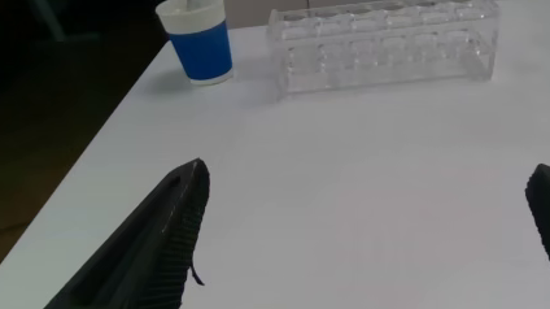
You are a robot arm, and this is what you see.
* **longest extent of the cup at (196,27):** 8.7 cm
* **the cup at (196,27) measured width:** 6.2 cm
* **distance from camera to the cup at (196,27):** 46.7 cm
